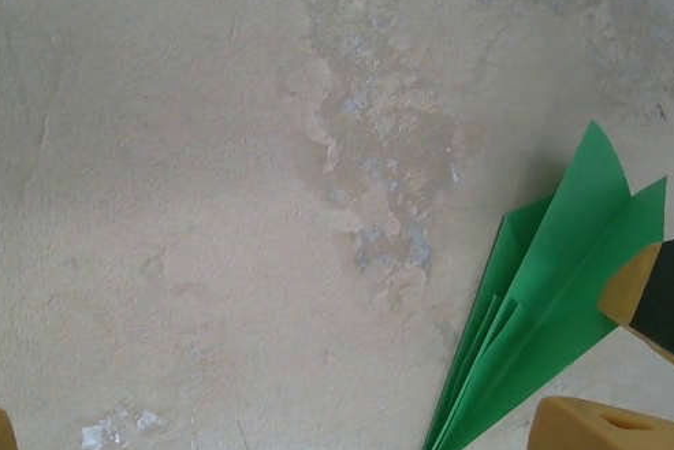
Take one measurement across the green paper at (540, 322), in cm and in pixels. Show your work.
Physical size ≈ 5.9 cm
Endpoints: (479, 289), (588, 349)
Apparent size = √((588 - 479)² + (349 - 289)²) = 124 px
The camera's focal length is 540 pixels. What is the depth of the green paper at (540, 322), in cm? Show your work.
Distance = focal length × physical size / apparent size = 540 × 5.9 / 124 = 25.7 cm
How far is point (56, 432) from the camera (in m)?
0.180
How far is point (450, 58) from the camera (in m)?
0.263
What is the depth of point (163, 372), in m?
0.196
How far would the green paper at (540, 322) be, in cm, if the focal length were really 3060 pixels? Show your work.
Distance = focal length × physical size / apparent size = 3060 × 5.9 / 124 = 145.6 cm
